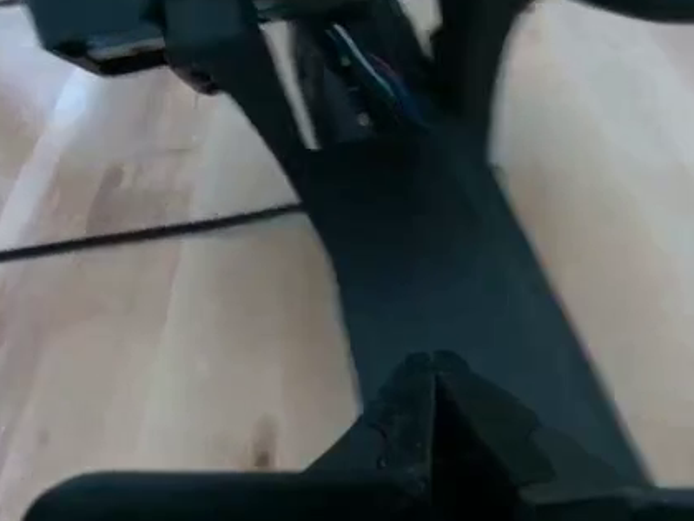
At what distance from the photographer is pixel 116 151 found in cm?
26.1

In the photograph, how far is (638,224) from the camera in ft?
0.623

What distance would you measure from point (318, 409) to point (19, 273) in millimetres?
140

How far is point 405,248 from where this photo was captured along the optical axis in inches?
5.52

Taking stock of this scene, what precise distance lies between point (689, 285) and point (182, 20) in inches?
6.95

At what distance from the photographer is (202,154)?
0.819 ft

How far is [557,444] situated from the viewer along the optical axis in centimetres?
6.6

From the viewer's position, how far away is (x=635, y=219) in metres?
0.192

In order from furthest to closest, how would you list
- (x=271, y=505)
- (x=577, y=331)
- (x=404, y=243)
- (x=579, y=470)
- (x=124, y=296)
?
(x=124, y=296), (x=577, y=331), (x=404, y=243), (x=579, y=470), (x=271, y=505)

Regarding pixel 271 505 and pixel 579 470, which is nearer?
pixel 271 505

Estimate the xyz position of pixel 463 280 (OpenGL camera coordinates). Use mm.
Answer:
(30, -5, -134)

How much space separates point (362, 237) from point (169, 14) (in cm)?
8.1

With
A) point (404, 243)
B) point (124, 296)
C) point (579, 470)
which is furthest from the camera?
point (124, 296)

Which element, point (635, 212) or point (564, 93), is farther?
point (564, 93)

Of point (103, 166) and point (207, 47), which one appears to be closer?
point (207, 47)

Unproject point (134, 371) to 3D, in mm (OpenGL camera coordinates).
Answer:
(-71, -37, -182)

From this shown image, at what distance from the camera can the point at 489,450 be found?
6.5 cm

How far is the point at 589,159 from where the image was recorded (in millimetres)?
214

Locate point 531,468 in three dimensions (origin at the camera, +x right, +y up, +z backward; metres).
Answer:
(0.021, -0.024, -0.060)

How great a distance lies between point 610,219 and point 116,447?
0.608 ft

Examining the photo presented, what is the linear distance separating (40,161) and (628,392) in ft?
0.886

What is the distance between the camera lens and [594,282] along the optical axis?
17.7 centimetres

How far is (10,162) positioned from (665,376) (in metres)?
0.293
